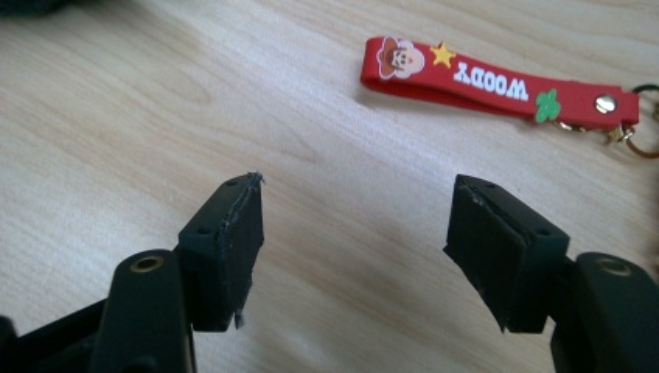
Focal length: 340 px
From the lens, the red keychain strap at pixel (498, 83) is about 13.1 cm away.
From the lens, the spot at (338, 90) is about 13.6 cm away.
The spot at (336, 30) is at a depth of 14.2 cm.
The spot at (297, 347) appears at a camera distance of 11.6 cm.
